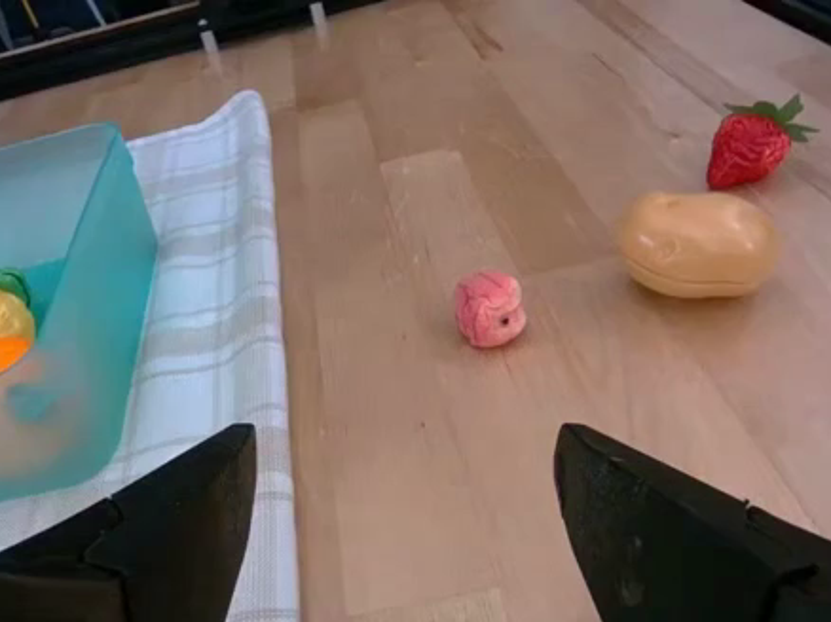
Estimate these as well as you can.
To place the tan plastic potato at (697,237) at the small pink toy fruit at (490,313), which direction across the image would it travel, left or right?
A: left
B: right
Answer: A
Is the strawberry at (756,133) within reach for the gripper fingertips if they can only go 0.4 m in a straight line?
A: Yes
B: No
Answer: A
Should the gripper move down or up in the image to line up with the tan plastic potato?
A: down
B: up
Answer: B
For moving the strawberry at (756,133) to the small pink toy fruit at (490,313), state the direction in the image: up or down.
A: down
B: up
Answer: A
